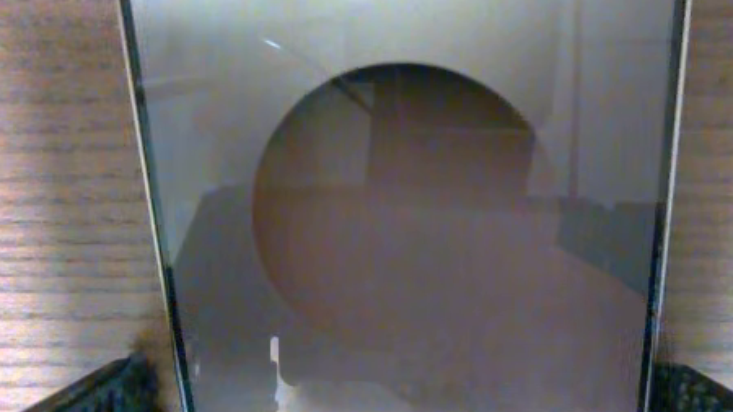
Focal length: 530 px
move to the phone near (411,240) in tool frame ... right: 0.0 inches, then up: 1.1 inches, then forward: 0.2 inches
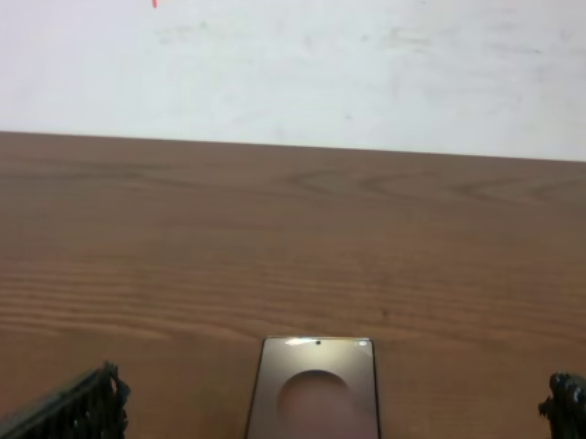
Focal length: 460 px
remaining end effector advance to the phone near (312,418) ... 4.9 inches
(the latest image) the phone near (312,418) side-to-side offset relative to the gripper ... left: 0.7 inches
